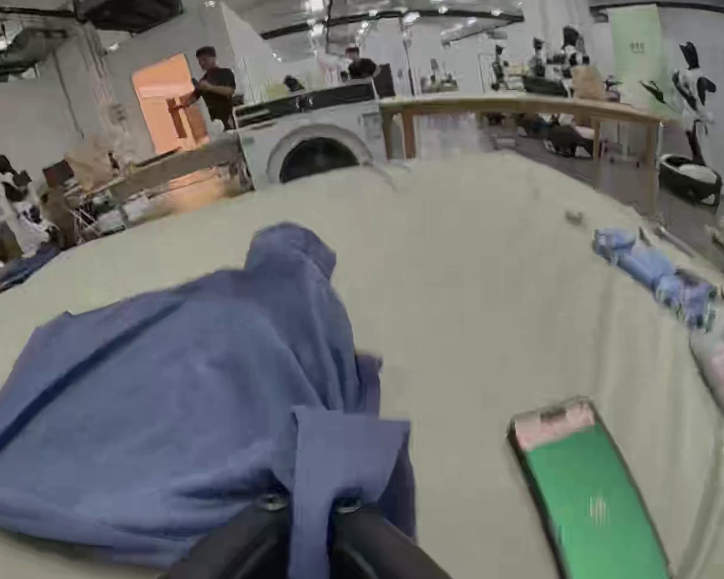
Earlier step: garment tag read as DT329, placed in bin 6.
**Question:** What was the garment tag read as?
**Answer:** DT329

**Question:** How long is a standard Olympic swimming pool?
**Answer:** 50 metres

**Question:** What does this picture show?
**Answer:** It shows a gripper holding a piece of blue fabric on a pale surface in a busy indoor workspace.

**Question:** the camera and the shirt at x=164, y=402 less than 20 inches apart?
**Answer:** yes

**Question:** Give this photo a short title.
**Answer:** Gripper handling a blue garment

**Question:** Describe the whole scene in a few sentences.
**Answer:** A blue garment lies on a pale covered surface, with dark gripper fingers holding part of it at the bottom of the view. A phone-like object with a green face lies to the right, near some blue items at the edge. Behind are a white front-loading washing machine, a wooden table, people and other equipment in a large room.

